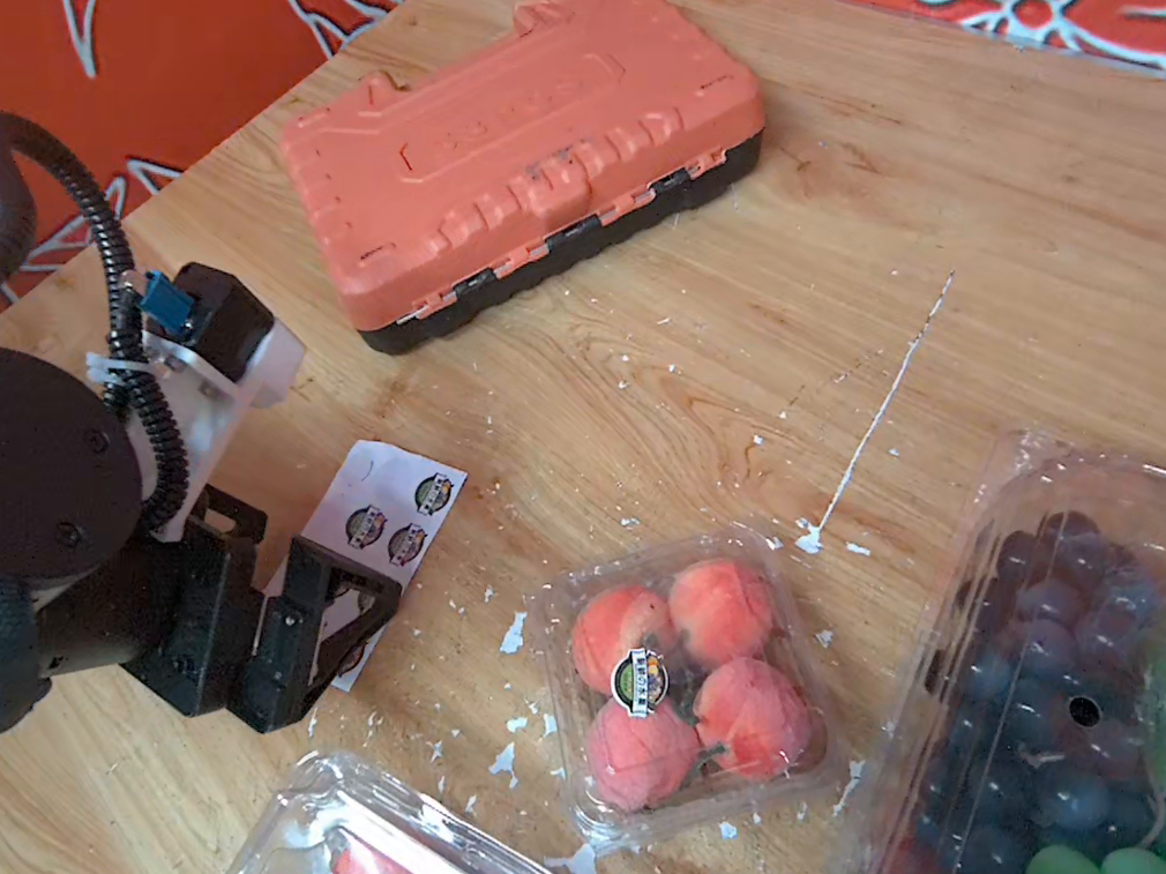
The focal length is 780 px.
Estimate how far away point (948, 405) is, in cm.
37.6
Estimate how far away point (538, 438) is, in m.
0.416
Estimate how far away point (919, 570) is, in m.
0.338
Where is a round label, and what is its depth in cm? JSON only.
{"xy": [642, 673], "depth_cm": 29.4}
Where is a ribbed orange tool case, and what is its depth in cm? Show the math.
Location: (527, 154)
Endpoints: (316, 237), (711, 37)
Span in the image = sqrt((711 - 316)^2 + (237 - 37)^2) = 443 px
Actual span ≈ 26.2 cm
Distance from the camera = focal length * actual span / span in the image = 780 * 26.2 / 443 = 46.1 cm
